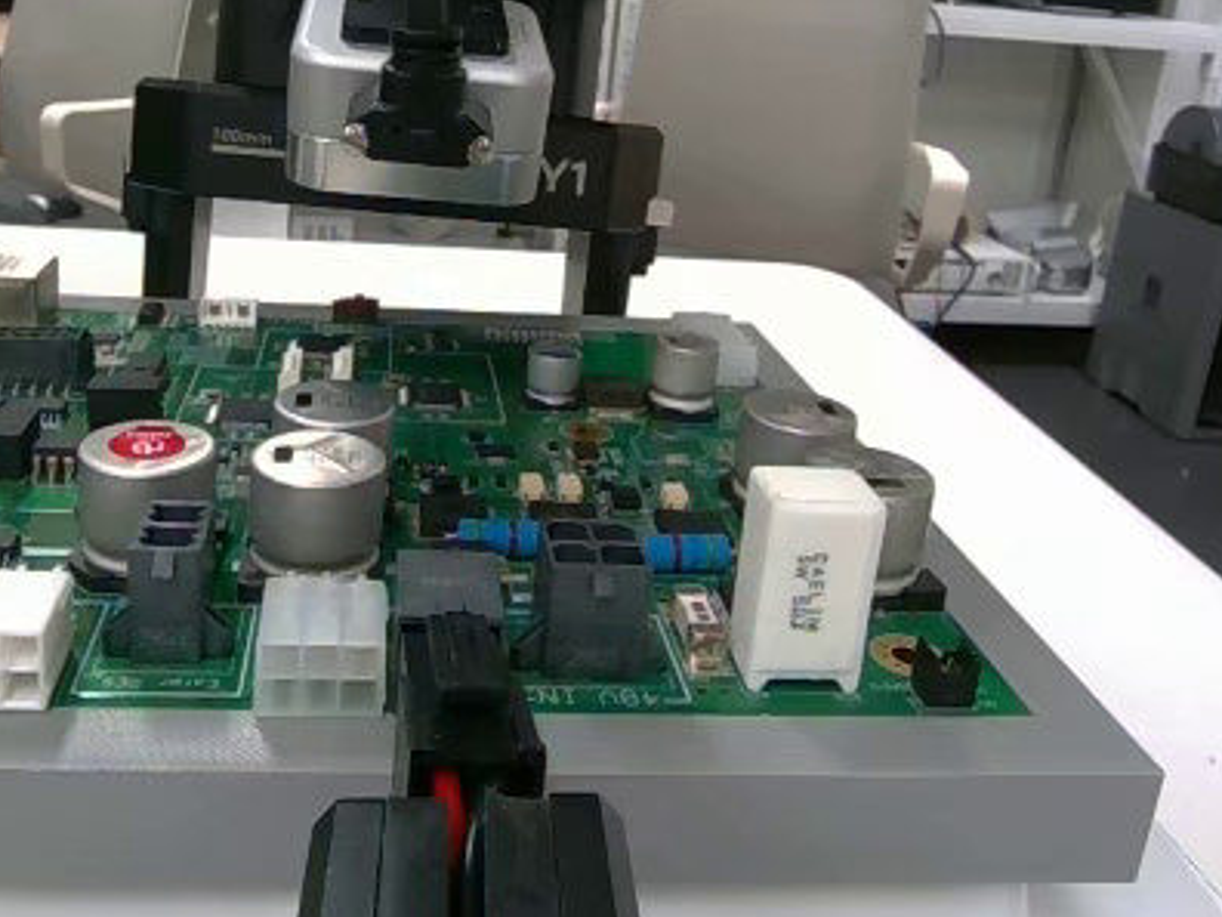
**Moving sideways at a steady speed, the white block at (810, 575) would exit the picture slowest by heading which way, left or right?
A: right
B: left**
B: left

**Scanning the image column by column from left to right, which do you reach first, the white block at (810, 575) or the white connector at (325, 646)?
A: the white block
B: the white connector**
B: the white connector

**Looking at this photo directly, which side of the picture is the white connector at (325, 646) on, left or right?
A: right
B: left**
B: left

